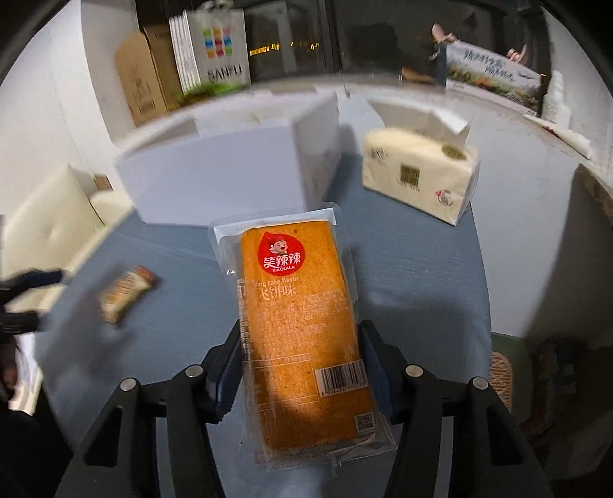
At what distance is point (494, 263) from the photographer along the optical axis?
41.2 centimetres

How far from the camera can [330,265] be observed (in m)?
0.112

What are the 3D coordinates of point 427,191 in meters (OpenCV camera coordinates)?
(0.140, -0.083, 0.229)

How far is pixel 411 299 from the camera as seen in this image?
179 millimetres

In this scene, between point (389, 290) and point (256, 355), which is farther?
point (389, 290)

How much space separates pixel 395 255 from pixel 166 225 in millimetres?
308

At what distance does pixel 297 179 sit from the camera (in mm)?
201

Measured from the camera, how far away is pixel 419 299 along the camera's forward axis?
0.177 metres

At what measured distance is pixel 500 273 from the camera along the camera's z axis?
16.50 inches

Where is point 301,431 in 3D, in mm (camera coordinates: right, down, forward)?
(0, 68, 79)

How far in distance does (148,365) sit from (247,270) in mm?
150

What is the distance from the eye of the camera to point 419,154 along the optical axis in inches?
8.23

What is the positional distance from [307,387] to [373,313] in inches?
4.11

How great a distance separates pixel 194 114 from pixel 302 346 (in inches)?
18.87

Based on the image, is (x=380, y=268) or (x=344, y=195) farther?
(x=344, y=195)

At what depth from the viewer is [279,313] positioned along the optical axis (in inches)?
3.89

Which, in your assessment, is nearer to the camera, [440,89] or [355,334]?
[355,334]

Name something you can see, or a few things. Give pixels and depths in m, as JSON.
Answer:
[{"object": "red round logo", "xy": [281, 254], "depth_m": 0.110}, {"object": "cream soft tissue pack", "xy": [422, 176], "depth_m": 0.223}, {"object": "blue cloth-covered worktop", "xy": [422, 276], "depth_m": 0.192}]
